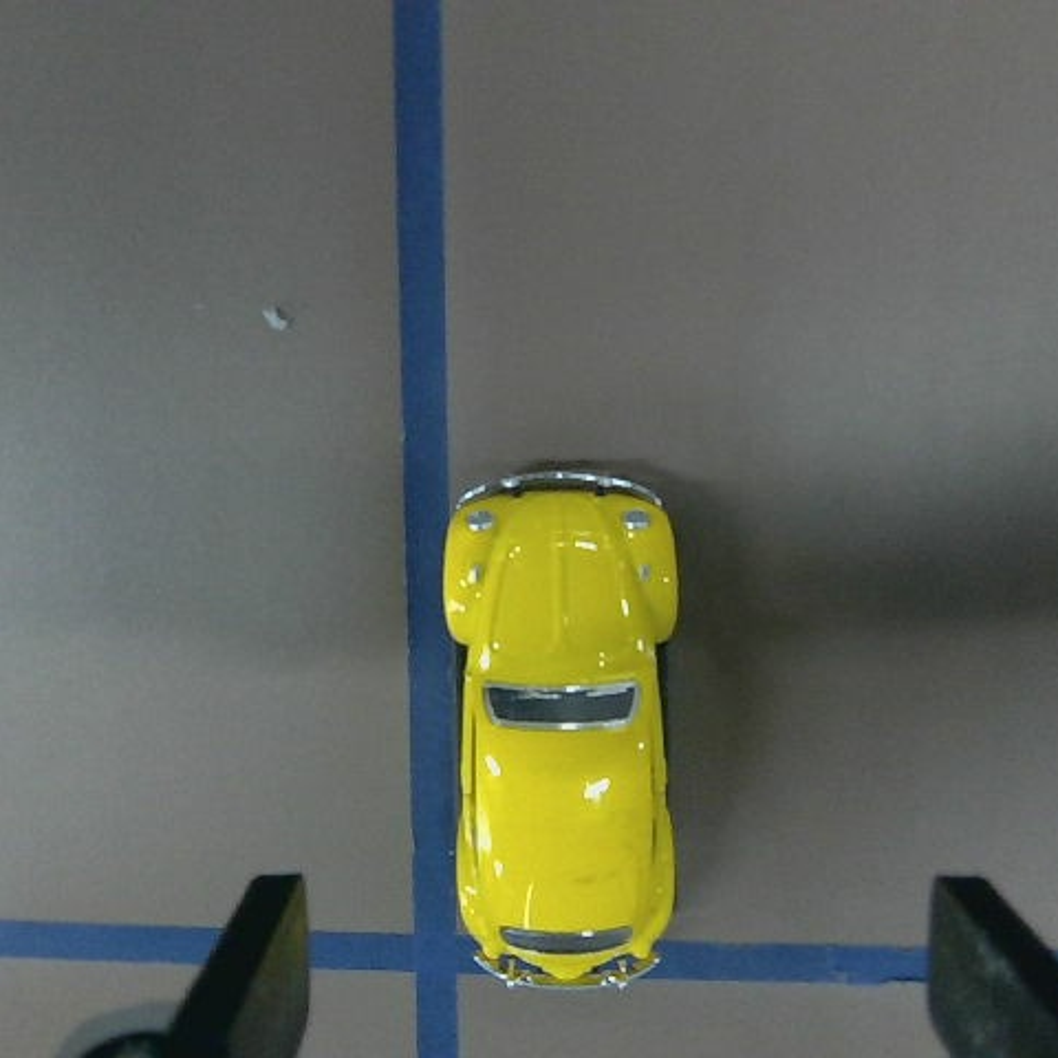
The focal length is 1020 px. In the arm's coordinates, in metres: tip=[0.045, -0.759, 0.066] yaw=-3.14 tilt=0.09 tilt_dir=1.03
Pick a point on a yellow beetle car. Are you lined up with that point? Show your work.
Yellow beetle car: at (558, 556)
Spot straight below the gripper: (607, 805)
Offset right in the image ≈ -0.009 m
Offset up in the image ≈ 0.046 m
Image right, in the arm's axes = (cos(yaw), sin(yaw)) = (cos(-3.14), sin(-3.14)) = (-1.000, -0.002)
Image up, in the arm's axes = (-sin(yaw), cos(yaw)) = (0.002, -1.000)
Move = offset right · image right + offset up · image up = -0.009 · (-1.000, -0.002) + 0.046 · (0.002, -1.000) = (0.009, -0.046) m
Goal = tip + move = (0.045, -0.759) + (0.009, -0.046) = (0.054, -0.805) m
Length of the move = √(0.009² + (-0.046)²) = 0.047 m
Lined up (within 0.02 m)? 0.047 ≥ 0.02, so no
